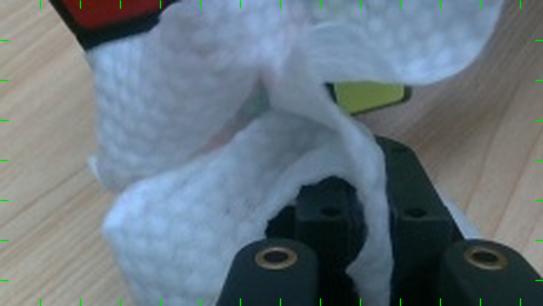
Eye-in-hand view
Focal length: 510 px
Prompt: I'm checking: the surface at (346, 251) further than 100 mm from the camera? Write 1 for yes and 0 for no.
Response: 0

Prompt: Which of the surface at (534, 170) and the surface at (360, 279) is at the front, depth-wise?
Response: surface at (360, 279)

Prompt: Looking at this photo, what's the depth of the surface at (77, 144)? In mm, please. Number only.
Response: 164

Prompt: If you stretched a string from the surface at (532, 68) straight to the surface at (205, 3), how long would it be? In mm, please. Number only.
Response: 115

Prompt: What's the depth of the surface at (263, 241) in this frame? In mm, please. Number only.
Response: 76

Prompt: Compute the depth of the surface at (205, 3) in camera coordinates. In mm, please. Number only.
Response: 77

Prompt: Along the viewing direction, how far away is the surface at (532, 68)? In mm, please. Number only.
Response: 149

